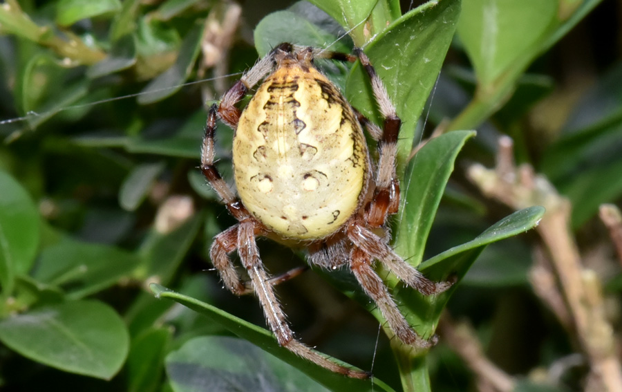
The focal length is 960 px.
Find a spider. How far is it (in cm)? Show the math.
Pixel: (308, 187)
Endpoints: (272, 51), (363, 377)
Size in the image = sqrt((363 - 272)^2 + (377 - 51)^2) = 338 px
True size ≈ 2.6 cm
Depth = focal length * true size / size in the image = 960 * 2.6 / 338 = 7.4 cm
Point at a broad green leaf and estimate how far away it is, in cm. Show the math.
Pixel: (458, 268)
Endpoints: (404, 315), (538, 206)
Size in the image = sqrt((538 - 404)^2 + (315 - 206)^2) = 173 px
True size ≈ 1.2 cm
Depth = focal length * true size / size in the image = 960 * 1.2 / 173 = 6.7 cm
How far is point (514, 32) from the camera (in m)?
0.084
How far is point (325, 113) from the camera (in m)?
0.072
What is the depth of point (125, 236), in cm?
10.2
